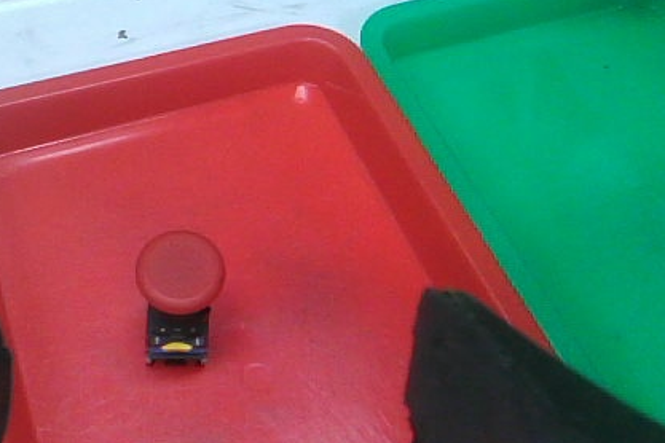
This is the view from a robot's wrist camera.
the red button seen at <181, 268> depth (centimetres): 33
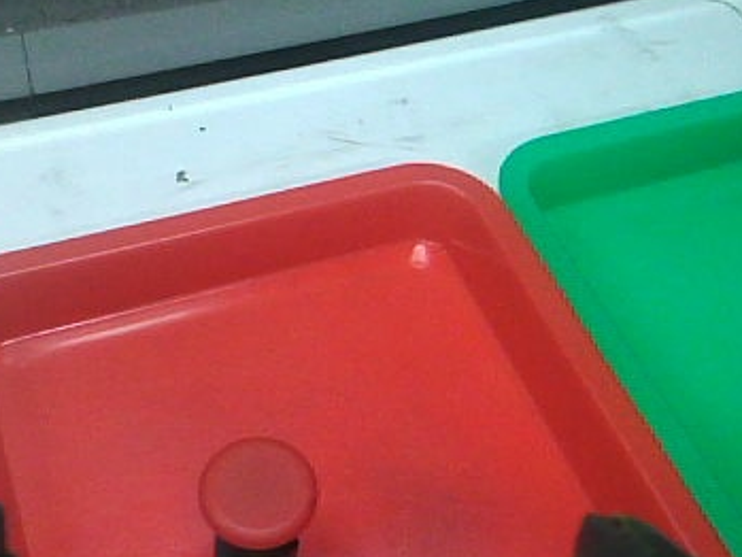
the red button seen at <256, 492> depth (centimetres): 33
